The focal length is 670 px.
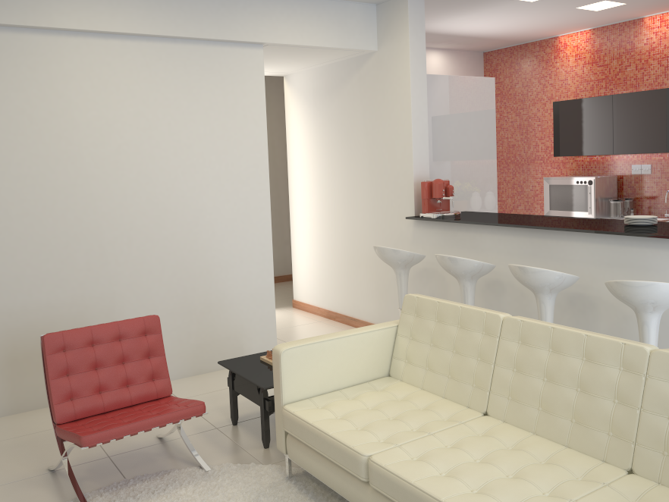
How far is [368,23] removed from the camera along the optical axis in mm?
6174

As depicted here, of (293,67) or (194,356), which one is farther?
(293,67)

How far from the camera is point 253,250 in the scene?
230 inches

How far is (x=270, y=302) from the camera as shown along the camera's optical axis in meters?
5.98

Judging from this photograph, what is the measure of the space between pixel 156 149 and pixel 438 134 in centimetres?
264

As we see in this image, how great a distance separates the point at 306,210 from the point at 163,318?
2658 millimetres

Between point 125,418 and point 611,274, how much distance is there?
10.3 ft

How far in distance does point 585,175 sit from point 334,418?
5859 millimetres

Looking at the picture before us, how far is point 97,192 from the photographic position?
16.7 feet

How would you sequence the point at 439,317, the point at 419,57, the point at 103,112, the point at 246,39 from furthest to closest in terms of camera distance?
the point at 419,57, the point at 246,39, the point at 103,112, the point at 439,317

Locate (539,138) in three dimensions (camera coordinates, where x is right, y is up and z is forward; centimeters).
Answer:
(266, 146, 863)

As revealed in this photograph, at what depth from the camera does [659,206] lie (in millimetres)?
7374

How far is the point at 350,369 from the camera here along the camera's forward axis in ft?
12.7

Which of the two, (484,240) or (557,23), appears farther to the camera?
(557,23)

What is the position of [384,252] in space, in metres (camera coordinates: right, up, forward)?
(0.42, -0.01, 5.56)

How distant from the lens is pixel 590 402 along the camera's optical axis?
290 cm

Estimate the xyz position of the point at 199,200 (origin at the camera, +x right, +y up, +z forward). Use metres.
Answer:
(-1.12, 0.42, 5.52)

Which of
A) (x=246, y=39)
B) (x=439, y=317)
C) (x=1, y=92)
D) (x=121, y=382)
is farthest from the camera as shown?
(x=246, y=39)

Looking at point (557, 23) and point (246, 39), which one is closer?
point (246, 39)

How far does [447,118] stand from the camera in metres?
6.41

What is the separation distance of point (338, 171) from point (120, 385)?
3.67 metres

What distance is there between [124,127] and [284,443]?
9.24ft

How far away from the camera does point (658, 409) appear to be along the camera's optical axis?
266 centimetres
